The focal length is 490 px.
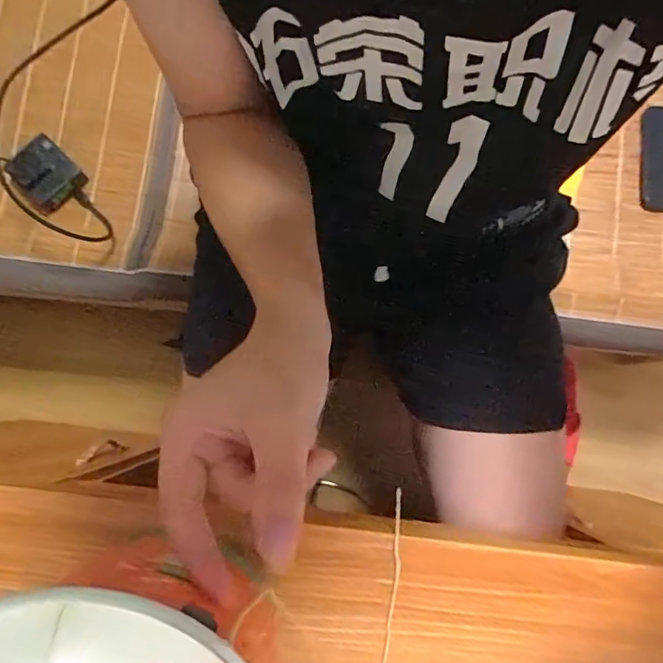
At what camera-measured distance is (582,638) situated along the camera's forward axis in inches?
13.67

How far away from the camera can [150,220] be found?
663 mm

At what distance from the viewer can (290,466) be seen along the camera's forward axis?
213 millimetres

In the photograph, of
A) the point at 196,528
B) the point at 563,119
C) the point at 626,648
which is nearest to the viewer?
the point at 196,528

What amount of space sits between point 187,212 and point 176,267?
0.079 m

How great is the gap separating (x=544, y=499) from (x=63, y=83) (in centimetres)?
79.9

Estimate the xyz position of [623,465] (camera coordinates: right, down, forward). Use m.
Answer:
(0.720, 0.333, 1.257)

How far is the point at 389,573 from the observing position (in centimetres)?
29.7

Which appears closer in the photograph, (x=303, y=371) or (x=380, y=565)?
(x=303, y=371)

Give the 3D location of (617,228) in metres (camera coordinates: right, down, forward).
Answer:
(0.391, -0.142, 0.697)

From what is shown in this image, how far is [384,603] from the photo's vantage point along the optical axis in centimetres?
29.4

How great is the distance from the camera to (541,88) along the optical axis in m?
0.293

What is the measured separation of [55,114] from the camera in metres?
0.674

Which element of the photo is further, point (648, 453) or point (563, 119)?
point (648, 453)

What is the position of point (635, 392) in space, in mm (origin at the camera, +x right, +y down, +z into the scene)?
(767, 155, 1289)

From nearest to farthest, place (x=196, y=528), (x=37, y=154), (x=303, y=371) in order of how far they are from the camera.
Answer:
(x=196, y=528) → (x=303, y=371) → (x=37, y=154)

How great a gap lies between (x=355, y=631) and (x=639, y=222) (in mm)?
663

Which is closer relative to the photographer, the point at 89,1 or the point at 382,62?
the point at 382,62

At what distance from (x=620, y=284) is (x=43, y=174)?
2.555 feet

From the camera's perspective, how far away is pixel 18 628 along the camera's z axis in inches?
6.51

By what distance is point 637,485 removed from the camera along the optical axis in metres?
1.223

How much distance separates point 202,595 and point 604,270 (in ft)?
2.172

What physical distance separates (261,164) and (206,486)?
23.6cm
